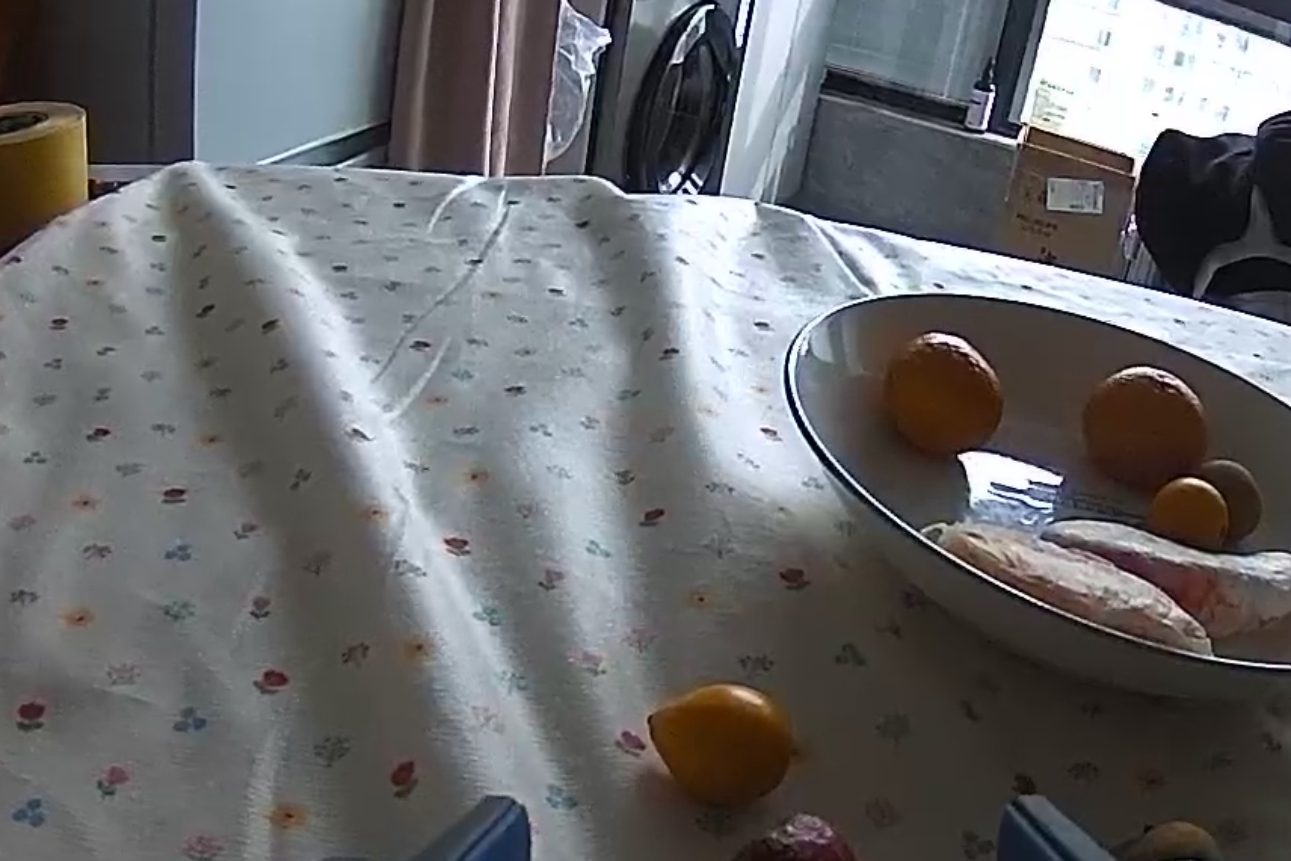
> In terms of the image's left and right, which way does the small orange fruit seen at (x=936, y=384) go to reach the tape roll seen at (x=6, y=172)?
Left.
> So the gripper opens to 2 cm. Is the small orange fruit seen at (x=936, y=384) too wide for it?
Yes.
> On screen, must the tape roll seen at (x=6, y=172) move down or up to reach the small orange fruit seen at (x=936, y=384)?
Down.
